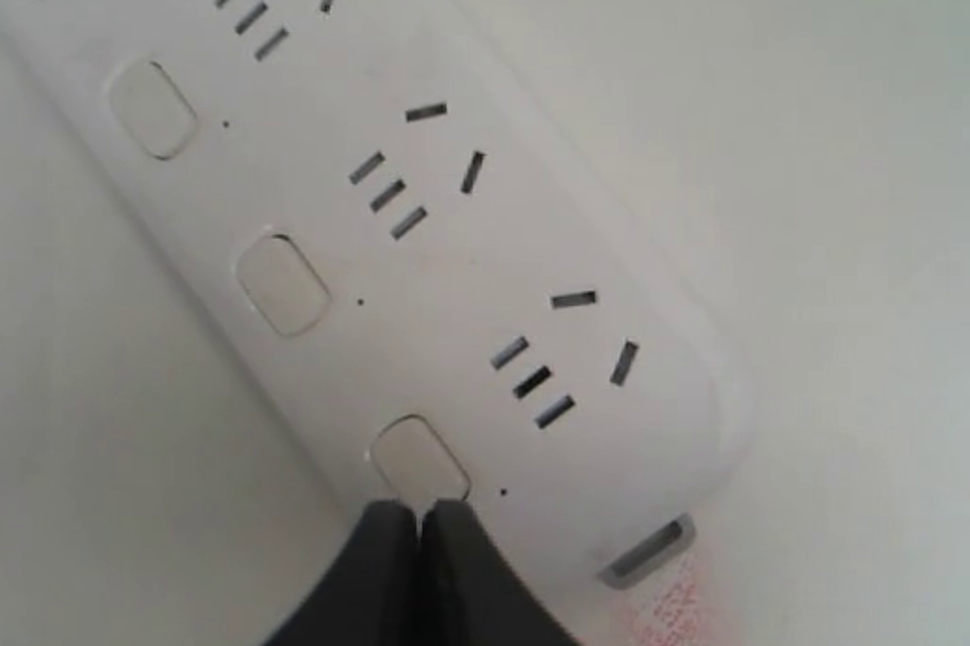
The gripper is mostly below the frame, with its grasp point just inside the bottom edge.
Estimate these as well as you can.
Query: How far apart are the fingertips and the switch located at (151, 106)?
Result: About 108 mm
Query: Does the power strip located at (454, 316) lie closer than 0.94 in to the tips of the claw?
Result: No
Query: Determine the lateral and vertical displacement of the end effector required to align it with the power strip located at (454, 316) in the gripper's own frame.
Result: 7 mm to the right, 24 mm up
